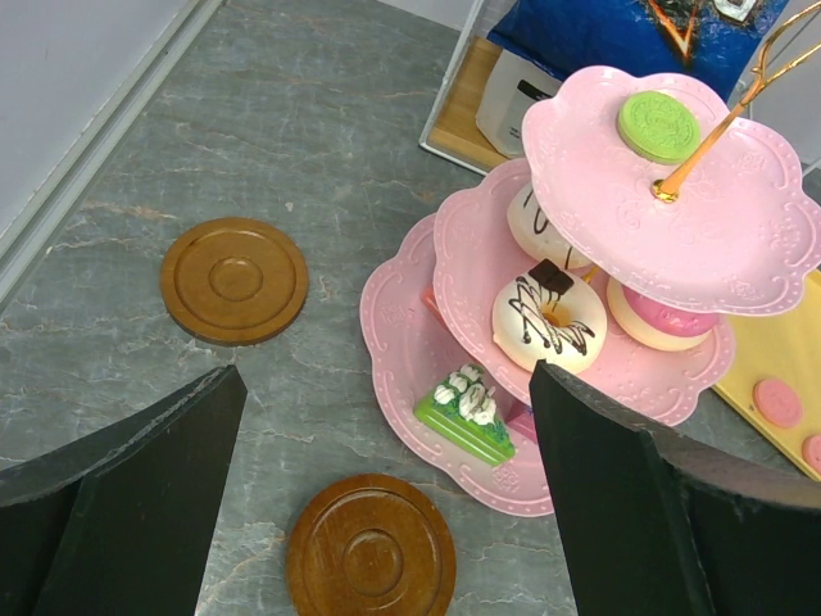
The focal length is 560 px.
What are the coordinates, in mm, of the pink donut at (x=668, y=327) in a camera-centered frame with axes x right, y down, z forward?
(167, 11, 333)

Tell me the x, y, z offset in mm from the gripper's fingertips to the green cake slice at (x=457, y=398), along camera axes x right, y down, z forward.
(46, 43, 232)

